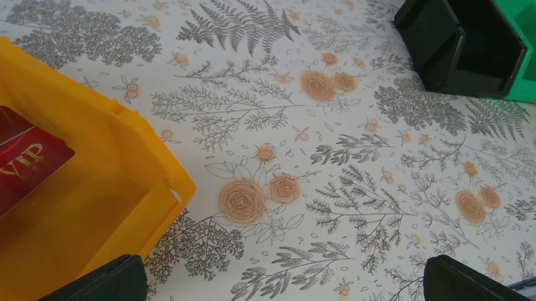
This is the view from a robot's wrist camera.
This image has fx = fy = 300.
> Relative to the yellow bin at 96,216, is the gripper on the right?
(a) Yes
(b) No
(a) Yes
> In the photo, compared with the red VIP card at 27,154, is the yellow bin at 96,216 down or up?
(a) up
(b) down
(b) down
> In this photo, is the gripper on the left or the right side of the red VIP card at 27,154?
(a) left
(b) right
(b) right
